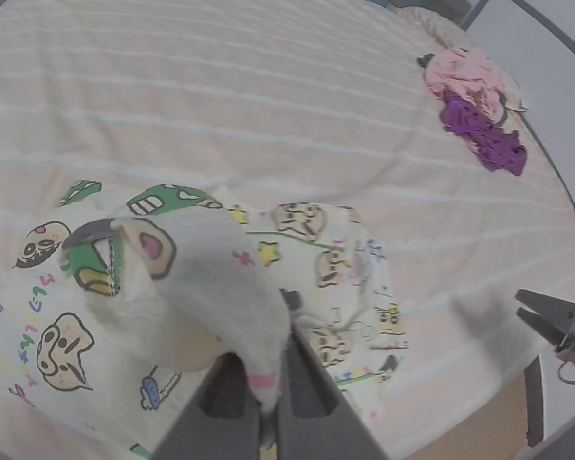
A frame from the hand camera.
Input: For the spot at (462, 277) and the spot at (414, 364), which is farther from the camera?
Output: the spot at (462, 277)
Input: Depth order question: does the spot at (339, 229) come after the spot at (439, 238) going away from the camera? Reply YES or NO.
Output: NO
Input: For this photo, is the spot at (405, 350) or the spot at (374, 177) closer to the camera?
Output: the spot at (405, 350)
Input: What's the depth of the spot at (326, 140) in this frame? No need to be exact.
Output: 0.35 m
